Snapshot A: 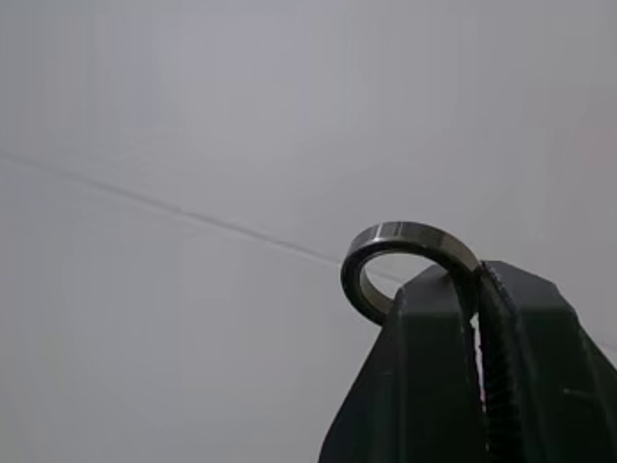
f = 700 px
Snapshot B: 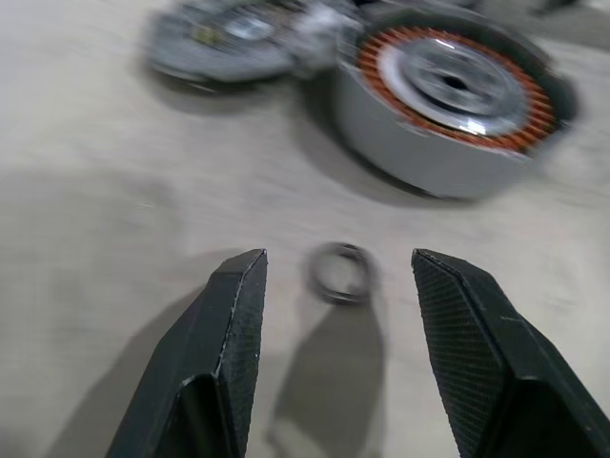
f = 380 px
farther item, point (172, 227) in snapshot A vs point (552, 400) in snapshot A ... Point (172, 227) in snapshot A
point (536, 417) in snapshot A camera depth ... 6cm
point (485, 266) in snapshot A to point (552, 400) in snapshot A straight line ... 3cm
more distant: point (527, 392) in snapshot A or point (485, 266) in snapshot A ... Point (485, 266) in snapshot A
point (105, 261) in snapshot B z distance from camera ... 11cm
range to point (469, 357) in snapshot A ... 7cm
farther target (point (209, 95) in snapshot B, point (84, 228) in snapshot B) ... Point (209, 95) in snapshot B
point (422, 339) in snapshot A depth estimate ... 7cm
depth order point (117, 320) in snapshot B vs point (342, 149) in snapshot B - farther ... Point (342, 149) in snapshot B
